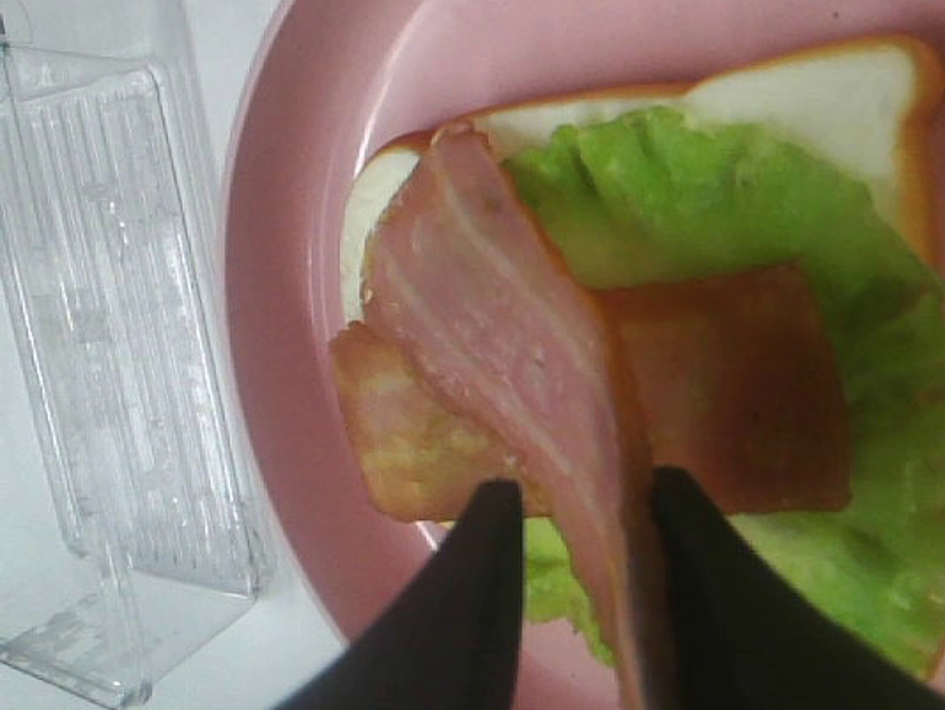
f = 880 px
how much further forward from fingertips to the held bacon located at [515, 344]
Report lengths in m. 0.016 meters
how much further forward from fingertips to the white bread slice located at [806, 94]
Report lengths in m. 0.043 meters
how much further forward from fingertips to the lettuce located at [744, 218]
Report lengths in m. 0.039 meters
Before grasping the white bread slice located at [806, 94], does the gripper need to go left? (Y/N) N
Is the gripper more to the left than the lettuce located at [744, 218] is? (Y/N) Y
